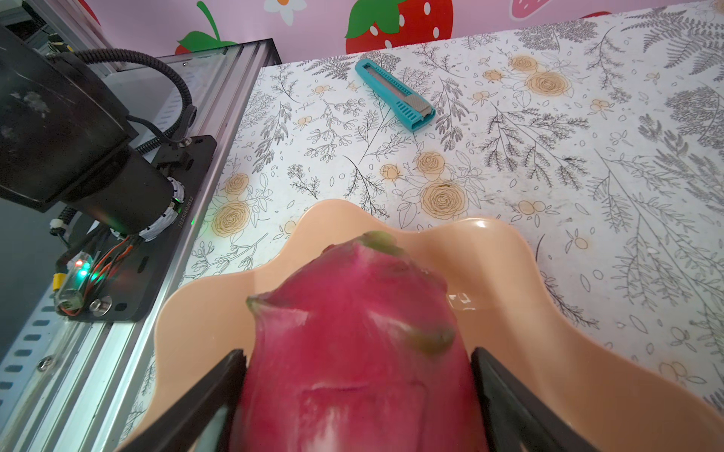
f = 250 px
### What is the Euclidean distance from the gripper fingertips to the dragon fruit at [360, 375]? No need to be exact.
Around 0.03 m

